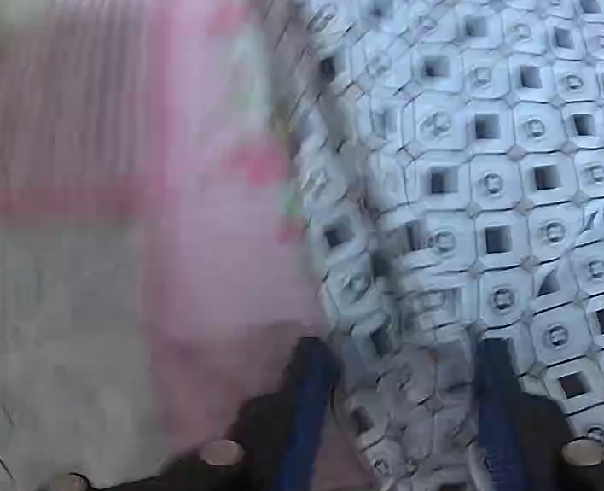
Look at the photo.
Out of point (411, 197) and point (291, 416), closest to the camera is point (291, 416).
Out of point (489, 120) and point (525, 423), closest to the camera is point (525, 423).
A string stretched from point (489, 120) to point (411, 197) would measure 3.3 cm.
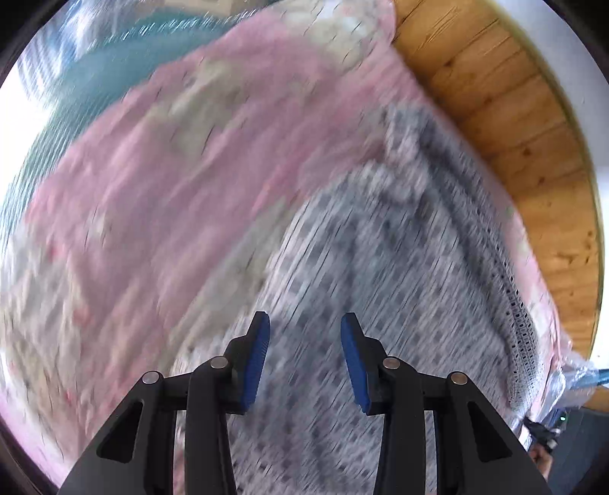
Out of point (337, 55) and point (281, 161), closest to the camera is point (281, 161).
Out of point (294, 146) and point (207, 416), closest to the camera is point (207, 416).
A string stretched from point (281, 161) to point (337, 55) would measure 20.1 cm.
